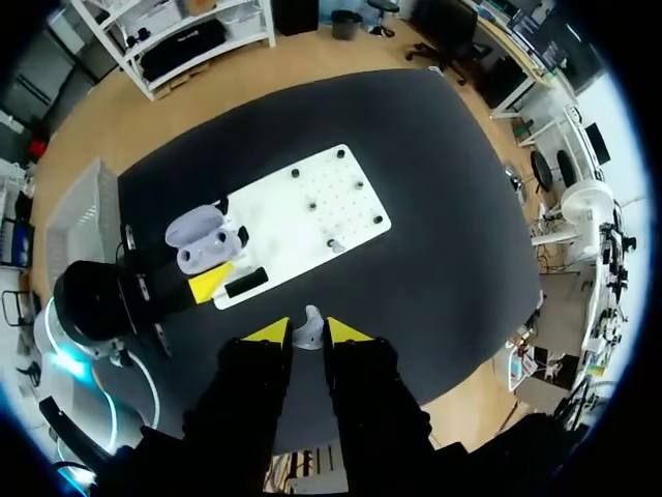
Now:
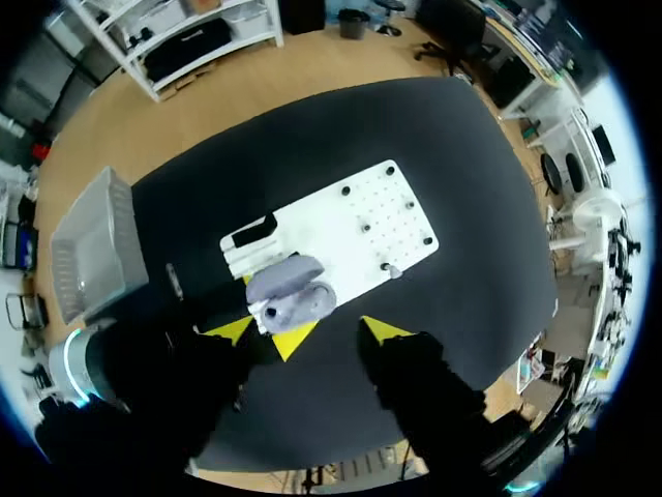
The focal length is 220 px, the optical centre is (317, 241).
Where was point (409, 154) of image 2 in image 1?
[364, 139]
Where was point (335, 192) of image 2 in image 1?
[285, 174]
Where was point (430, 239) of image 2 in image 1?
[380, 218]
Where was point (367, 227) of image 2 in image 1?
[314, 205]
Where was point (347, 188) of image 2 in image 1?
[295, 171]
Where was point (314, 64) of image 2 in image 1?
[303, 64]
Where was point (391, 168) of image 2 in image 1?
[341, 151]
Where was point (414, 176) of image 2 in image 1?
[367, 159]
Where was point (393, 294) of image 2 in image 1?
[340, 273]
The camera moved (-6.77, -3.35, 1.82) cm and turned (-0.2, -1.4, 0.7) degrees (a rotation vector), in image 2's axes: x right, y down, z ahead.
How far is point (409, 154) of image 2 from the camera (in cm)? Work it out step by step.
Same point in image 1: (364, 139)
Lens distortion: too large to triangulate
Depth ≈ 32.7 cm
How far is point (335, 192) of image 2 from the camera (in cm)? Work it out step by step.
Same point in image 1: (285, 174)
Lens distortion: small
Corrected for the turn = (285, 174) rotated by (0.2, 1.4, -0.7) degrees = (290, 174)
Disparity in x = 290 - 335 = -45 px
Pixels from centre = 290 - 317 = -27 px
Depth = (focal length · move right - pixels from centre · move ahead) / disparity = (220 · (-6.77) - (-27) · 1.82) / (-45) = (-1489.4 - (-49.14)) / (-45) = -1440.26 / (-45) = 32.0 cm
